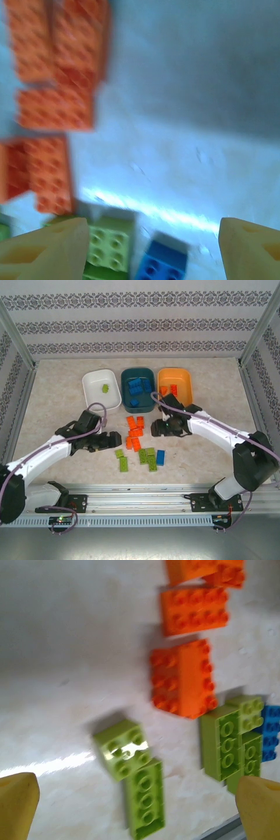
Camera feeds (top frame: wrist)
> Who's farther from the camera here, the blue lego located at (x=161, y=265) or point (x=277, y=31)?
the blue lego located at (x=161, y=265)
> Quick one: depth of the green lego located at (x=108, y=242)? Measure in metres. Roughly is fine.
0.17 m
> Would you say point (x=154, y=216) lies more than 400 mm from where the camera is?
no
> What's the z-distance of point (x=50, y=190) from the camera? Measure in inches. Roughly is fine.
7 in
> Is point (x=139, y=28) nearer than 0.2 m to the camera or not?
yes
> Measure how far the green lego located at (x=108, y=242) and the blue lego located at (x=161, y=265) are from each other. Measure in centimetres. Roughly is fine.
4 cm
